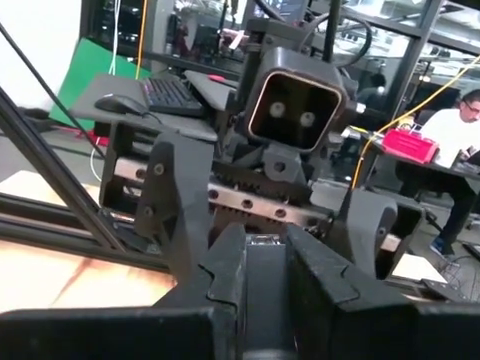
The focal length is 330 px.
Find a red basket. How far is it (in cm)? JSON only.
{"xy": [404, 144], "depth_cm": 195.2}
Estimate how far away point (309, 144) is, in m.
0.188
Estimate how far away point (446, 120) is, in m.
2.716
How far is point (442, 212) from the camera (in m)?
2.939
